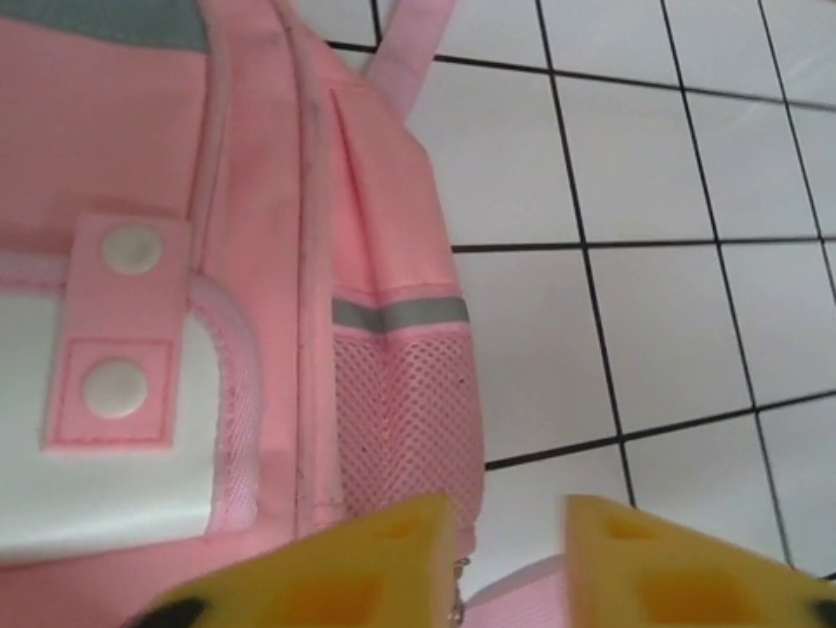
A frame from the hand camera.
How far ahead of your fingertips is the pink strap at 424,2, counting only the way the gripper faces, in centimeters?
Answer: Along the tool axis, the pink strap at 424,2 sits beyond the tool tip by 30.6 cm.
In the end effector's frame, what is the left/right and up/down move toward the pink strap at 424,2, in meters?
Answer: To center the pink strap at 424,2 on the tool axis, the gripper moves 0.041 m left and 0.041 m up.
